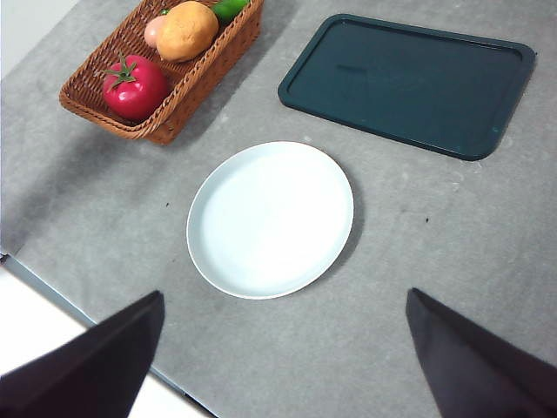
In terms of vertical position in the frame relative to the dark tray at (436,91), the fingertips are further down.
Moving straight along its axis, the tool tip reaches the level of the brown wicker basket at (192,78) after 0.406 metres.
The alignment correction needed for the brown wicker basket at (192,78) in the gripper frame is 0.114 metres left and 0.045 metres up.
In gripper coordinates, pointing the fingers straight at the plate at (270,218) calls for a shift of 0.017 metres left and 0.095 metres down.
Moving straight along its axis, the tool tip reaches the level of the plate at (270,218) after 0.294 metres.
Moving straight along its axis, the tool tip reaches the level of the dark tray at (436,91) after 0.363 metres.
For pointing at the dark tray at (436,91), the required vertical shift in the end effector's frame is up.
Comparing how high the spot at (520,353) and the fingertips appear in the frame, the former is lower.
